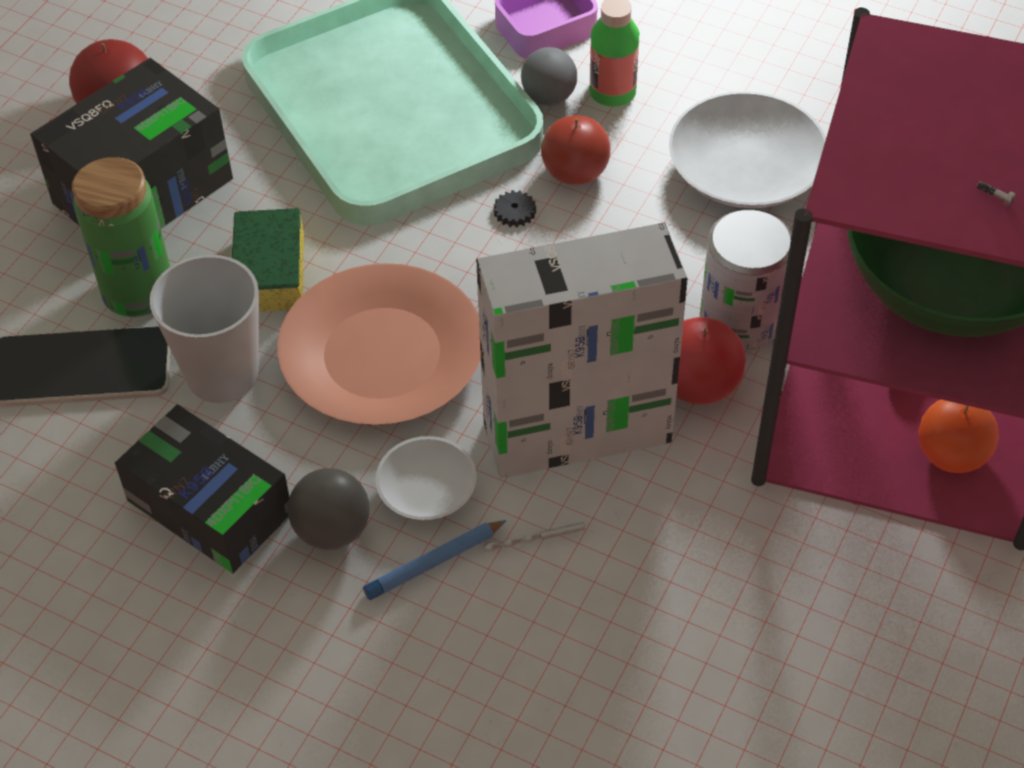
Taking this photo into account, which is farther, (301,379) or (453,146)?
(453,146)

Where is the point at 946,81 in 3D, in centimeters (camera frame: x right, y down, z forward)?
(32.3, -22.5, 131.2)

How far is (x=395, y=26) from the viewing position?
1.842 metres

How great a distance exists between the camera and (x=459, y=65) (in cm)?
180.5

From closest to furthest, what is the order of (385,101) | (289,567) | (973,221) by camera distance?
1. (973,221)
2. (289,567)
3. (385,101)

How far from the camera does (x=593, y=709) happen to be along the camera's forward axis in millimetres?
1365

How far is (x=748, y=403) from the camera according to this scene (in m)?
1.542

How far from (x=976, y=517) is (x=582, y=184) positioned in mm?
501

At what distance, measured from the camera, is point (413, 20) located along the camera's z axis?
6.061 ft

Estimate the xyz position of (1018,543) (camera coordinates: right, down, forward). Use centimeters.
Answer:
(41.3, 13.0, 144.2)

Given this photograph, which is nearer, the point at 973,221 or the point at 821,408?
the point at 973,221

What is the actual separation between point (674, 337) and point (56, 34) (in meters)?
0.820

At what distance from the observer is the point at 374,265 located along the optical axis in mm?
1618

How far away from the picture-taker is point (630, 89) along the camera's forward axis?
176.0 cm

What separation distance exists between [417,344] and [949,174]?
52.6 centimetres

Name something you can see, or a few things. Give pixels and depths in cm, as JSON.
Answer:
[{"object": "jar", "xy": [120, 233], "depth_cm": 151.7}, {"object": "ball", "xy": [328, 509], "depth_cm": 140.8}]

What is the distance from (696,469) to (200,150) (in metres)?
0.556

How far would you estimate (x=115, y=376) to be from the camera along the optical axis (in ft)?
5.117
